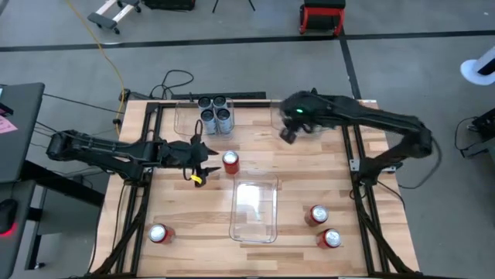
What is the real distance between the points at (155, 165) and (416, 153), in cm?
74.8
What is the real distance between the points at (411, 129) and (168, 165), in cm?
69.2
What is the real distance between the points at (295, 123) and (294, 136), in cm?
4.3
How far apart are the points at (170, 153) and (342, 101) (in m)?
0.495
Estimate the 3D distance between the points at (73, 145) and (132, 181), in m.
0.275
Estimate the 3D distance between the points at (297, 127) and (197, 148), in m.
0.330
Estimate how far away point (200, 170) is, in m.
0.822
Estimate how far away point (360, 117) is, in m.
0.638
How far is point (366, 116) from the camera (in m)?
0.642
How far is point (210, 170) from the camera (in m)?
0.852
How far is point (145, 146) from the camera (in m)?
0.747
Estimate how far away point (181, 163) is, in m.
0.795
